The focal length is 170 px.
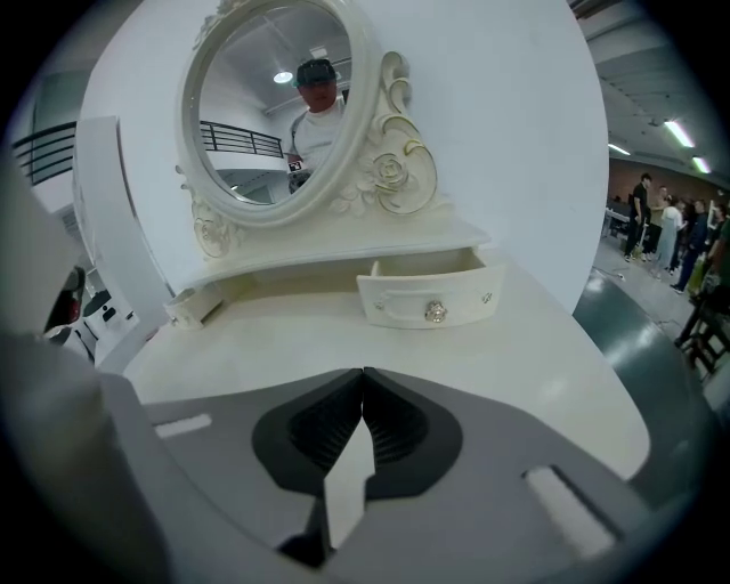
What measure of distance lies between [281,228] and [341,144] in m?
0.225

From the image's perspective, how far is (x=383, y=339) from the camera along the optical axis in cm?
21.8

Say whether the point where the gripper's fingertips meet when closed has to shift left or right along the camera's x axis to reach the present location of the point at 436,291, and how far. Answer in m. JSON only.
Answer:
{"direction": "right", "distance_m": 0.084}

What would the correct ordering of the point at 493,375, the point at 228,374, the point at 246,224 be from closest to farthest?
1. the point at 493,375
2. the point at 228,374
3. the point at 246,224

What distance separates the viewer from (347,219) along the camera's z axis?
13.48 inches

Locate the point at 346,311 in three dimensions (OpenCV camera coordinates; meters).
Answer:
(-0.033, 0.037, 0.281)

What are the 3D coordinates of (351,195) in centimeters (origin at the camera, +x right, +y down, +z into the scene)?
(-2.8, -18.6, 31.5)

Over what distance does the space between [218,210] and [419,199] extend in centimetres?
48.7

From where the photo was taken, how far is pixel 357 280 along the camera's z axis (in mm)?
207

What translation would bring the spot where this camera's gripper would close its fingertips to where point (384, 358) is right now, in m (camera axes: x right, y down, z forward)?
(0.029, 0.028, 0.086)

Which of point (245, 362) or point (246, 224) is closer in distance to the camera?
point (245, 362)

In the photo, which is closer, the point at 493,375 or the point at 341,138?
the point at 493,375

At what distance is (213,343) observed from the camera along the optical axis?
26.4 centimetres

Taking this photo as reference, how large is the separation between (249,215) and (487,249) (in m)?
0.585

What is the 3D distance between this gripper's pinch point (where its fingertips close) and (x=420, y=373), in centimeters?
9.5

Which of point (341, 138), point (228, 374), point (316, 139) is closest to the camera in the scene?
point (228, 374)

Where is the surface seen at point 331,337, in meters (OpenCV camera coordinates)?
(-0.050, 0.068, 0.239)

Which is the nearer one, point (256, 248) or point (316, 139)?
point (316, 139)

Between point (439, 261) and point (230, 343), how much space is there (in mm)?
382

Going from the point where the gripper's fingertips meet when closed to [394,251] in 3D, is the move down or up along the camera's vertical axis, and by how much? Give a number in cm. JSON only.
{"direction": "up", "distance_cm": 10.5}

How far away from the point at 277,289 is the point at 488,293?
42.5cm

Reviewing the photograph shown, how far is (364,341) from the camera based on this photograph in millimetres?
221

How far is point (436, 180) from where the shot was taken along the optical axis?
0.905ft

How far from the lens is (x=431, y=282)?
0.583 feet

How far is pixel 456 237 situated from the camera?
22.0 centimetres

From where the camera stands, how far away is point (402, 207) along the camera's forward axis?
31.4 cm

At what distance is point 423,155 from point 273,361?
417 millimetres
